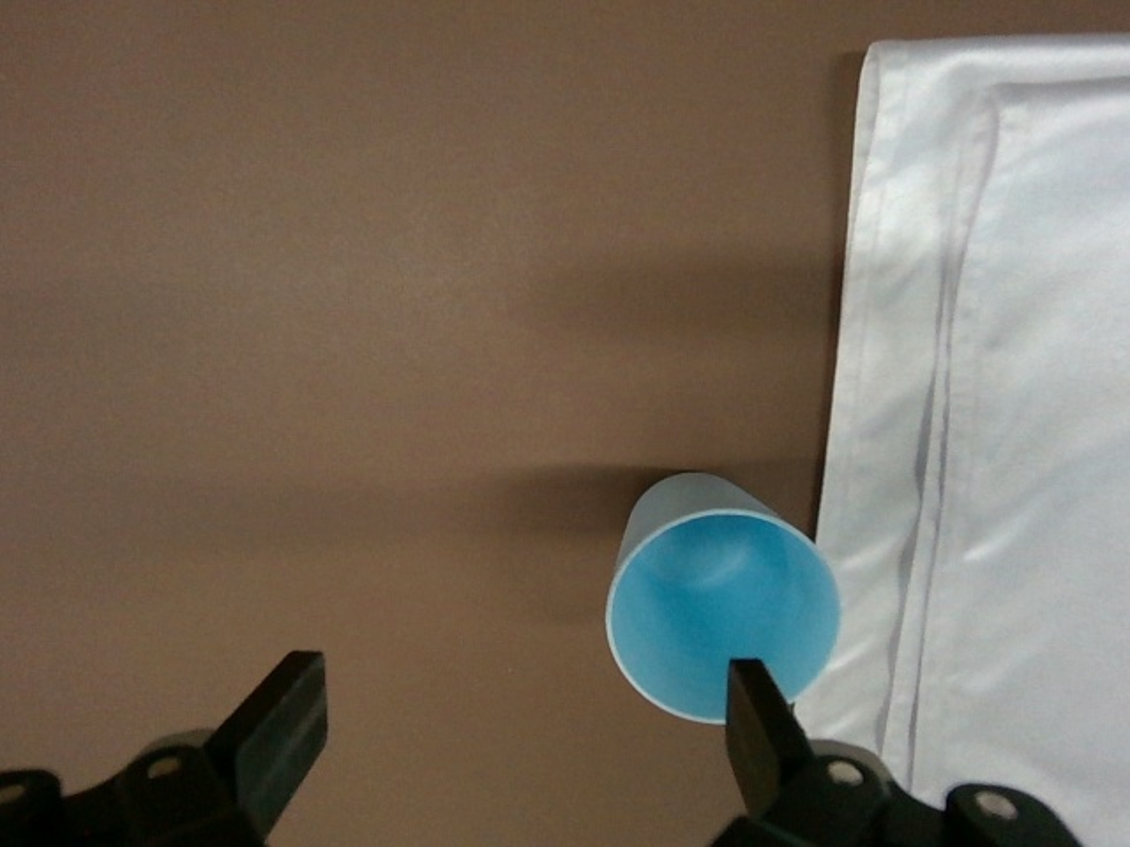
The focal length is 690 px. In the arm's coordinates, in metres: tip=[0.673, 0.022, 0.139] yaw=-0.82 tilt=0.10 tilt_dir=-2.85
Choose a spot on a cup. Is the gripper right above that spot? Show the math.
Cup: at (721, 609)
Going straight down, the gripper lands at: (561, 515)
Gap right in the picture: about 0.069 m
Gap up in the picture: about -0.038 m
Picture right, in the arm's axes = (cos(yaw), sin(yaw)) = (cos(-0.82), sin(-0.82)) = (0.682, -0.731)
Picture up, in the arm's axes = (-sin(yaw), cos(yaw)) = (0.731, 0.682)
Move = gap right * picture right + gap up * picture up = 0.069 * (0.682, -0.731) + (-0.038) * (0.731, 0.682) = (0.019, -0.076) m
New position = tip + move = (0.673, 0.022) + (0.019, -0.076) = (0.692, -0.054) m
Distance to move = sqrt(0.019^2 + (-0.076)^2) = 0.078 m
Lined up (within 0.02 m)? 0.078 >= 0.02, so no
